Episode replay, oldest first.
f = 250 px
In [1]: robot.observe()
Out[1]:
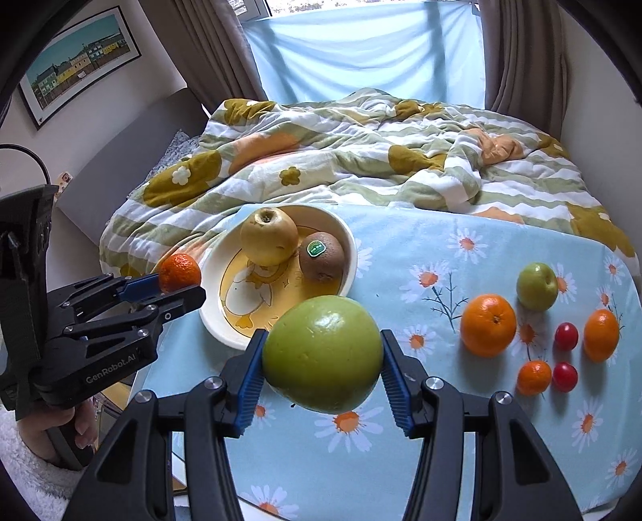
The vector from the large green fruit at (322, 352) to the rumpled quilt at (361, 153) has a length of 70 centimeters.
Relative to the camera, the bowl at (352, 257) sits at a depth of 25 centimeters.
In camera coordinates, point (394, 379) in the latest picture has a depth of 9 centimeters.
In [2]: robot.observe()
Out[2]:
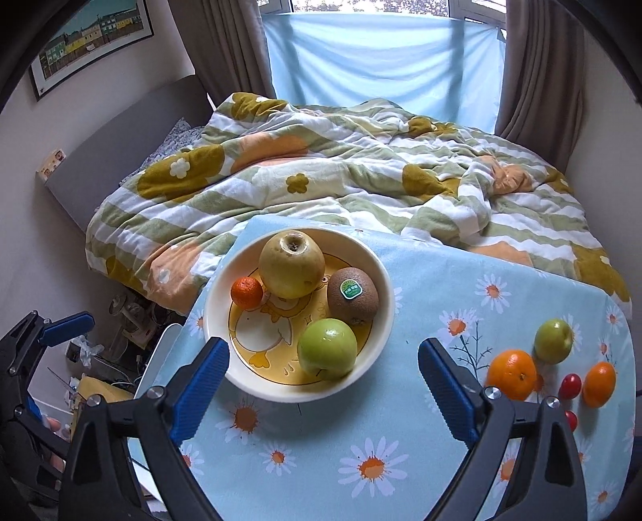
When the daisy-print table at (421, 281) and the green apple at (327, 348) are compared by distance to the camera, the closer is the green apple.
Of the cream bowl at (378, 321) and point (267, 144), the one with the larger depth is point (267, 144).
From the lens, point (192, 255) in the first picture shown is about 67 centimeters away.
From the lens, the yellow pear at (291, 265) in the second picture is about 23 centimeters away.
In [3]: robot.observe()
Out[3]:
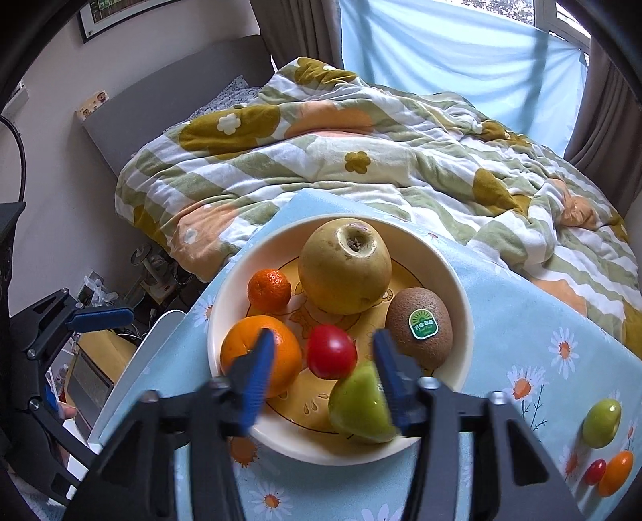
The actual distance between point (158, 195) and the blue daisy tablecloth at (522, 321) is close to 87 centimeters.
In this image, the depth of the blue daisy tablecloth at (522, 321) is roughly 17 centimeters.
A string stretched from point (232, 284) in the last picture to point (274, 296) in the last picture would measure 4 centimeters.
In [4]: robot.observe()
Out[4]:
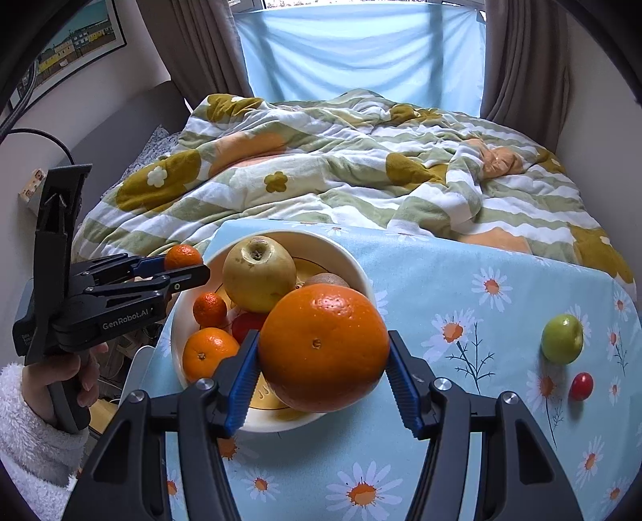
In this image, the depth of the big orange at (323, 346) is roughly 9 centimeters.
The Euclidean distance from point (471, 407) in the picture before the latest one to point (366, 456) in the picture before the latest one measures 9 centimeters.
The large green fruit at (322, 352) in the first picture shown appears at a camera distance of 9 centimeters.
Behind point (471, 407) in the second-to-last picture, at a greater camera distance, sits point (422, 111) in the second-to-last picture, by 56 centimeters.
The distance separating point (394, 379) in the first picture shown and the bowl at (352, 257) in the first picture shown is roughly 17 centimeters.
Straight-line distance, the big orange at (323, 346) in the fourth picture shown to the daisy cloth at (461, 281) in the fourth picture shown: 21 centimeters.
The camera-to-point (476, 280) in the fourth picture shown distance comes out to 23 centimeters.
